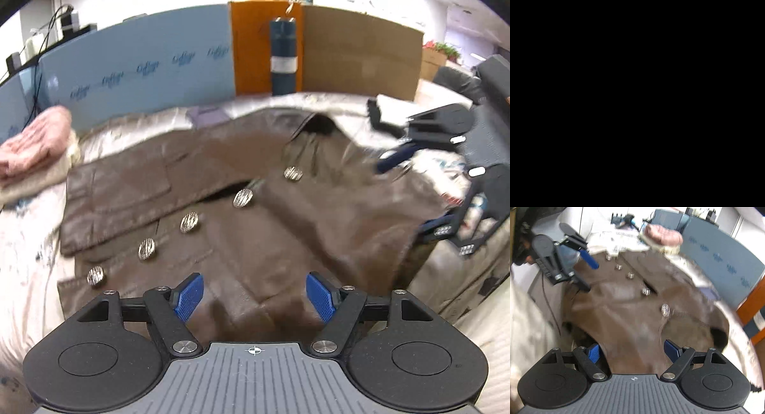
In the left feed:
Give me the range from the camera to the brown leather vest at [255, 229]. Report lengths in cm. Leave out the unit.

22.1

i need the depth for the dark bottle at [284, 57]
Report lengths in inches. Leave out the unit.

18.7

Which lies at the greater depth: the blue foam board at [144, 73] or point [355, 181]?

blue foam board at [144, 73]

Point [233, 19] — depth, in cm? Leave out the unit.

44.8

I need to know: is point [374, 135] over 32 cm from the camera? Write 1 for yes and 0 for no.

1

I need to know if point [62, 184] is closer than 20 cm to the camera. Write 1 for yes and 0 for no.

0

